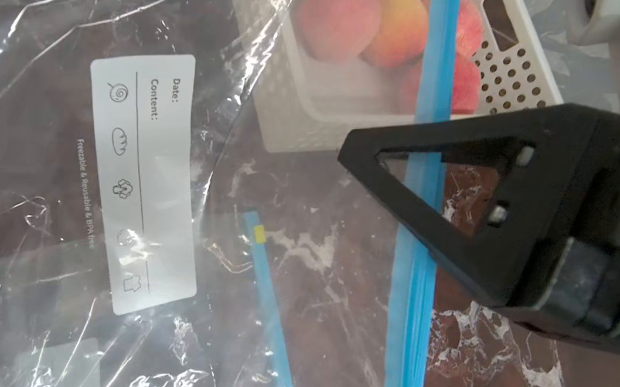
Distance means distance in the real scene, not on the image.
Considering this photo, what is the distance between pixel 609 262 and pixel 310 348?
24.3cm

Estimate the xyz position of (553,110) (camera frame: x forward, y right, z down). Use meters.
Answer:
(0.155, 0.077, -0.026)

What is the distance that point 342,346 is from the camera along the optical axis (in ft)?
1.145

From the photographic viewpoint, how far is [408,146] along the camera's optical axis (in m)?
0.174

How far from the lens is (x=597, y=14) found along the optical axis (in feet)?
0.570

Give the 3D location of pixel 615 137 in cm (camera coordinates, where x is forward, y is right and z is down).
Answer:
(14.8, 9.0, -1.6)

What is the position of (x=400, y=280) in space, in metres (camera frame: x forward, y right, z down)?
(0.180, 0.035, 0.034)

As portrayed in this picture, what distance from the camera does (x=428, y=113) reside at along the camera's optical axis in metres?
0.187

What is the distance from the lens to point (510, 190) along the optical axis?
15.3 cm

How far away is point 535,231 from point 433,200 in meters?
0.039

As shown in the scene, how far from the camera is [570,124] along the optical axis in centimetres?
15.1

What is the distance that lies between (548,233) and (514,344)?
0.378 meters

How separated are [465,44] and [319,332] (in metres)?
0.335

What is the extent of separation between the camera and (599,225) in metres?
0.131

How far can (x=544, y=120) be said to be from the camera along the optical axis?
0.155 meters

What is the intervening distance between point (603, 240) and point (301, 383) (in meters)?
0.244

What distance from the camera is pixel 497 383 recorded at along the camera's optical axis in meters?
0.442
